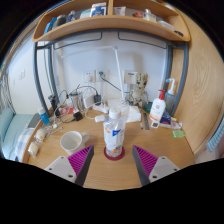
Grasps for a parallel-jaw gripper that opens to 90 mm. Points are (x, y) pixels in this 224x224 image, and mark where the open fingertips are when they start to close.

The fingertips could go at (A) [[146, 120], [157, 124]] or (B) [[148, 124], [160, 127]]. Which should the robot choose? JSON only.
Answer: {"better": "B", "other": "slips"}

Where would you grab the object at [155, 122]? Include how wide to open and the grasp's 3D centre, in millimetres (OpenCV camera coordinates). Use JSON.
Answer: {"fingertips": [[148, 123], [160, 128]], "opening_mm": 79, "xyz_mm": [229, 77, 432]}

